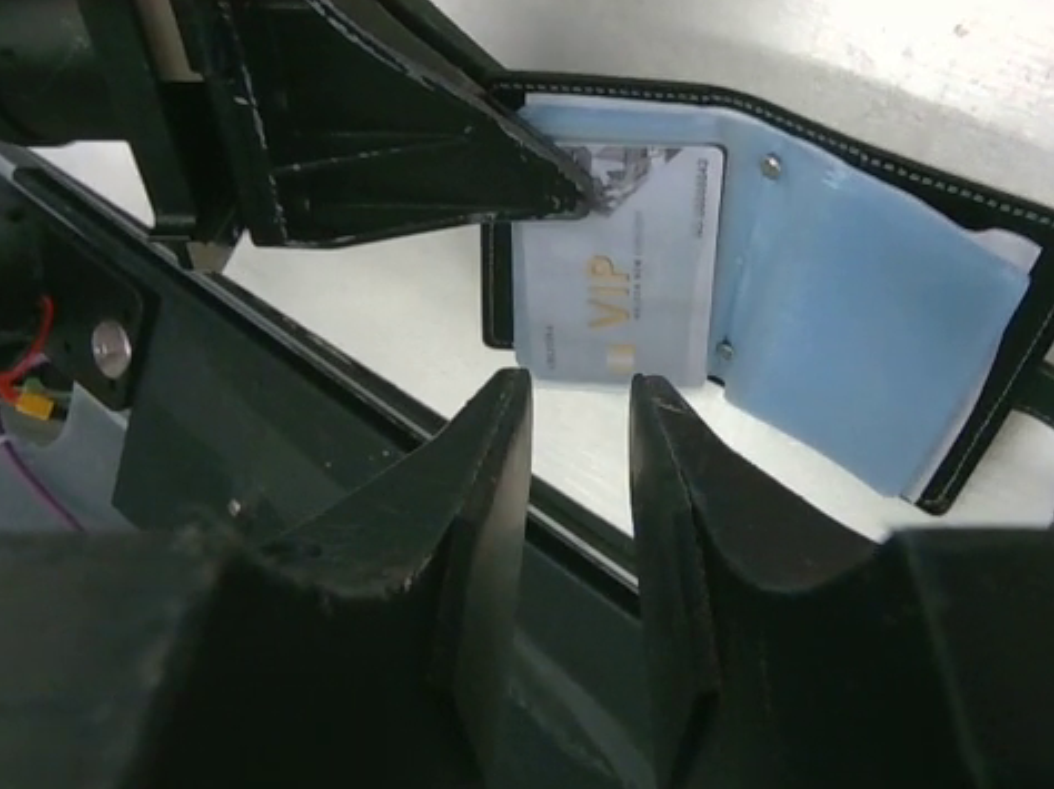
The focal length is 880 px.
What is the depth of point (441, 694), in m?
0.060
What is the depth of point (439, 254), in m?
0.339
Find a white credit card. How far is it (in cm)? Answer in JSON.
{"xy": [612, 283], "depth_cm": 24.6}
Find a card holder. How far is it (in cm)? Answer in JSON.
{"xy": [781, 358], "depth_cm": 23.7}
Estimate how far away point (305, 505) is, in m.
0.389
